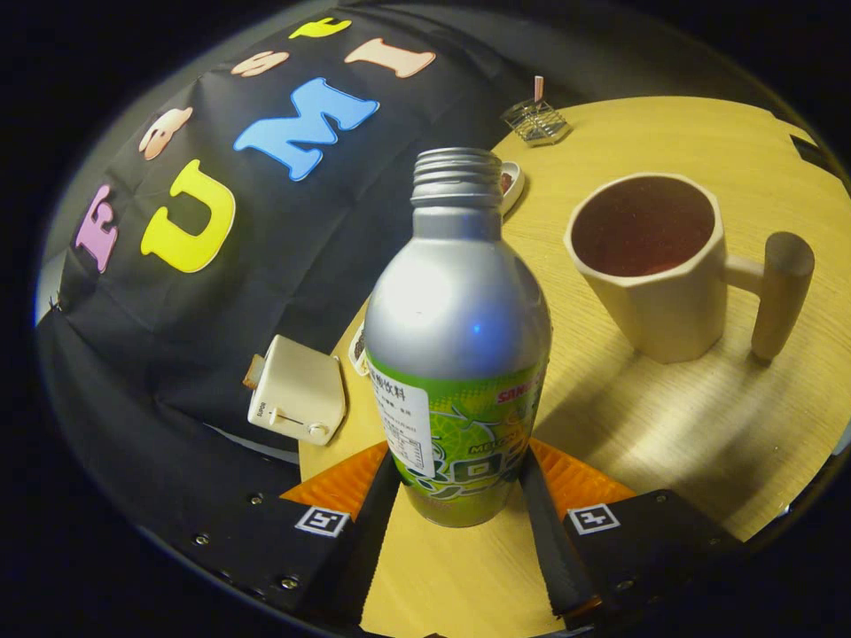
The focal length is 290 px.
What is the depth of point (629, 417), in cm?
14.8
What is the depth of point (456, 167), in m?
0.070
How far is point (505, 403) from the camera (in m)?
0.084
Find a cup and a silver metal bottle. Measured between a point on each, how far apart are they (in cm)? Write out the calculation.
Cup: at (643, 240), depth ≈ 14.5 cm
Silver metal bottle: at (457, 320), depth ≈ 7.3 cm
Gap in the image plane ≈ 12.7 cm
Depth gap = 14.5 − 7.3 = 7.2 cm
Distance = √(gap in the image plane² + depth gap²) = √(12.7² + 7.2²) = 14.6 cm
